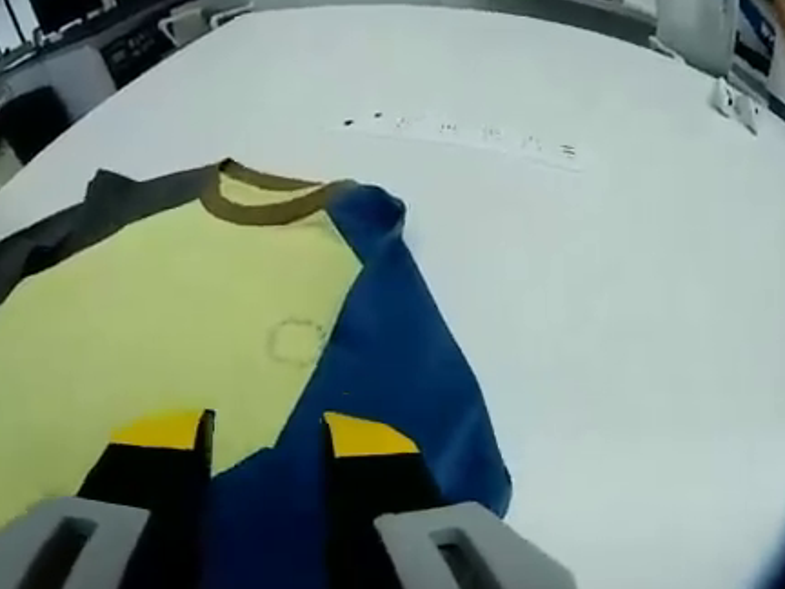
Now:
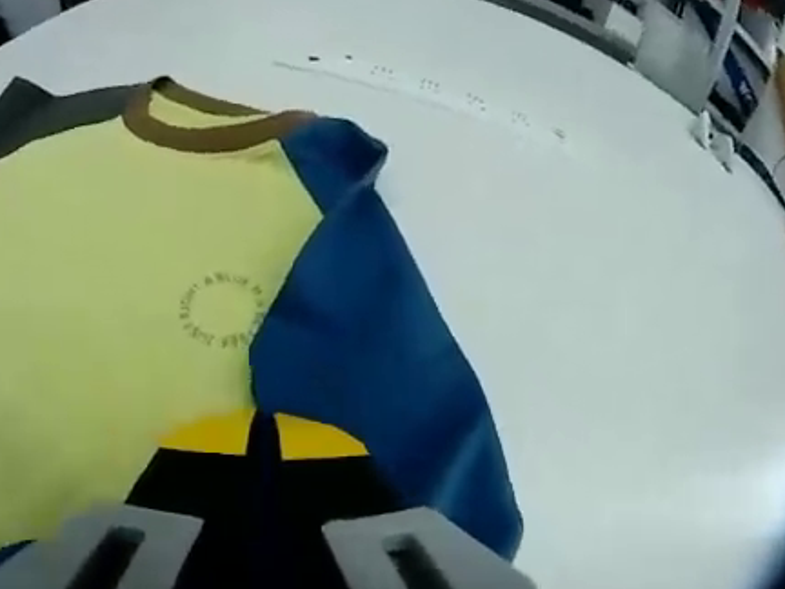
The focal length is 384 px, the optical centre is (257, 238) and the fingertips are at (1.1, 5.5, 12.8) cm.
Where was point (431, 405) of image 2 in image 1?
[438, 396]
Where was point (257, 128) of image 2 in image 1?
[307, 200]
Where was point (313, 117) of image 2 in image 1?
[349, 186]
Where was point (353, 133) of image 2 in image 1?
[381, 197]
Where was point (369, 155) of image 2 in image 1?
[394, 213]
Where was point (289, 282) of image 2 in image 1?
[341, 319]
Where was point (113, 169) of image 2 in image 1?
[197, 244]
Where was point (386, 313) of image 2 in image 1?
[407, 334]
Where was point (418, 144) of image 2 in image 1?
[440, 189]
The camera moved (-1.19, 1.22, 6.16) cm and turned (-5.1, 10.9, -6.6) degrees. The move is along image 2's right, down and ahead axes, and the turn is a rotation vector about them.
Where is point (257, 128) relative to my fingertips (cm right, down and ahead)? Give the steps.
Match in image 1: (307, 200)
Lens distortion: too large to triangulate
Depth by eye ≈ 21.4 cm
Right of the camera ≈ 0.0 cm
Down from the camera ≈ -6.3 cm
Offset = (right, down, depth) - fingertips = (0.0, -6.3, 21.4) - (1.1, 5.5, 12.8) = (-1.1, -11.8, 8.6) cm
Between the fingers? no
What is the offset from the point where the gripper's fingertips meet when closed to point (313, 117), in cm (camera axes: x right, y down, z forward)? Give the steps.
Match in image 1: (349, 186)
Lens distortion: too large to triangulate
Depth by eye ≈ 21.4 cm
Right of the camera ≈ 3.2 cm
Down from the camera ≈ -7.0 cm
Offset = (right, down, depth) - fingertips = (3.2, -7.0, 21.4) - (1.1, 5.5, 12.8) = (2.1, -12.5, 8.6) cm
Between the fingers? no
